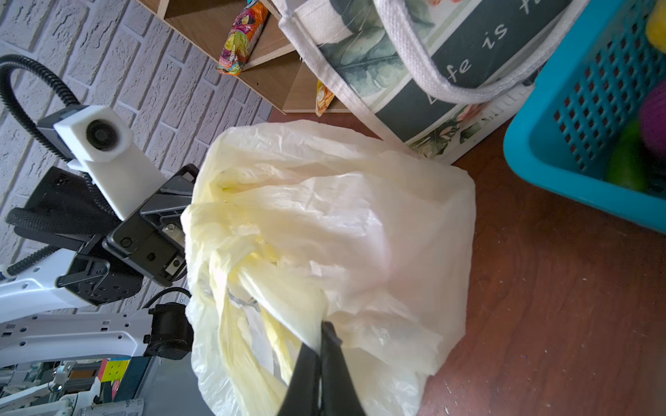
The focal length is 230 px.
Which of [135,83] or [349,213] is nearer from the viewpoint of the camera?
[349,213]

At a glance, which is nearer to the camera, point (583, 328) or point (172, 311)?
point (583, 328)

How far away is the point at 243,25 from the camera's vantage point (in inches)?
17.15

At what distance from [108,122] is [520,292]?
1.156ft

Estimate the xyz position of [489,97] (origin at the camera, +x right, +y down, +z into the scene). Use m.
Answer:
(0.140, -0.080, 0.191)

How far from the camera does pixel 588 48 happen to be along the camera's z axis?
152mm

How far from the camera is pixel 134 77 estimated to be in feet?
1.911

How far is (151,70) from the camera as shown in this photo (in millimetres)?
600

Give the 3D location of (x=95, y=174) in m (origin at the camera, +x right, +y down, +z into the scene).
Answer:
(-0.152, -0.018, 0.160)

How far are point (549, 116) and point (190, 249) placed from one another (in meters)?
0.238

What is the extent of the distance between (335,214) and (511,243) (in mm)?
216

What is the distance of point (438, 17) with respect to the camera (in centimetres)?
18.0

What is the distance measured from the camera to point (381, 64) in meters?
0.192

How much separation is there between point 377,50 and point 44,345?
599 millimetres

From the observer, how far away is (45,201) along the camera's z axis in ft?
0.593

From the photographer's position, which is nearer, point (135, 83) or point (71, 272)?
point (71, 272)

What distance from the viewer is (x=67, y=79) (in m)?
0.515
